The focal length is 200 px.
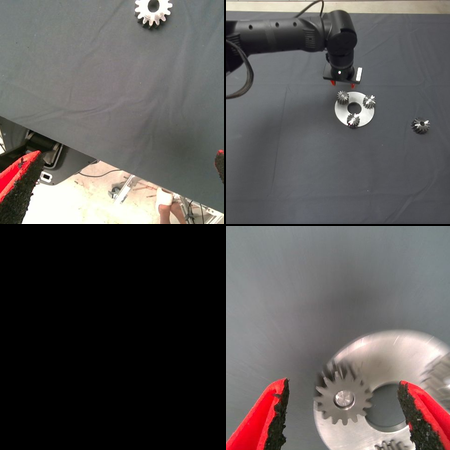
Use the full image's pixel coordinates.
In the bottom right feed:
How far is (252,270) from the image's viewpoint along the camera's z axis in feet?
0.497

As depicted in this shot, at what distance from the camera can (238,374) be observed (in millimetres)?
167

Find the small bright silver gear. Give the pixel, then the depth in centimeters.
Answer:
(343,399), 15.5 centimeters

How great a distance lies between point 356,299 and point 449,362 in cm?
9.4

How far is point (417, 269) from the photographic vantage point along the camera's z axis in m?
0.168

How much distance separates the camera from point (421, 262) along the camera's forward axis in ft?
0.549

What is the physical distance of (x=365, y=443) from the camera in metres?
0.190

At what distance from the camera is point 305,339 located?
16.8 centimetres

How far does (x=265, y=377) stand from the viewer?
17.1 cm

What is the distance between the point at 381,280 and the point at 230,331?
13.4 cm

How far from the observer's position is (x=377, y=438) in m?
0.192

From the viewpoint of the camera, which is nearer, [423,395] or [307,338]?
[423,395]

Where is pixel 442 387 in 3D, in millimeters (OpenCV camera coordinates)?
(82, 39, 157)

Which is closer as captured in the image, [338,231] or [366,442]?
[338,231]

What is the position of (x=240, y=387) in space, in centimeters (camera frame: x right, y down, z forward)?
(-8.8, 4.5, 17.0)

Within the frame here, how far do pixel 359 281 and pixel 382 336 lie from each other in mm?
51

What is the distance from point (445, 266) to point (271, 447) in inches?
7.24

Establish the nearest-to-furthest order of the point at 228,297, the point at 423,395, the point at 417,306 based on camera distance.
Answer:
the point at 423,395, the point at 228,297, the point at 417,306
